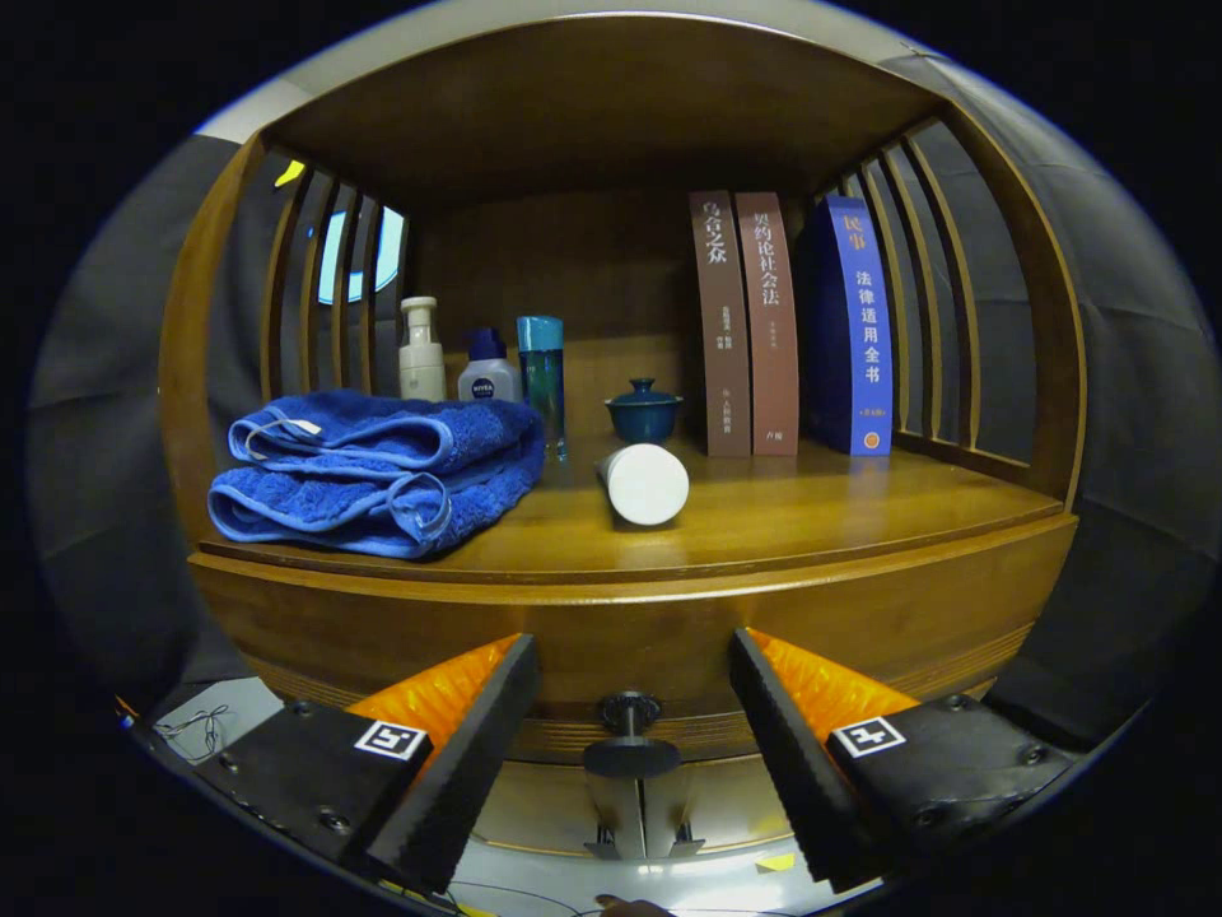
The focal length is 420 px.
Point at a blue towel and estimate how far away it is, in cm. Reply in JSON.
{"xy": [378, 475], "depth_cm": 15.8}
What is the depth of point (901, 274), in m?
0.30
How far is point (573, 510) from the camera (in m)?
0.22
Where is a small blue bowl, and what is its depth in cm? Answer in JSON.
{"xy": [644, 409], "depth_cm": 35.3}
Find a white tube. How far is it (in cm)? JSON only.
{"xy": [644, 475], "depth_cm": 17.8}
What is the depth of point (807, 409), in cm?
40.5
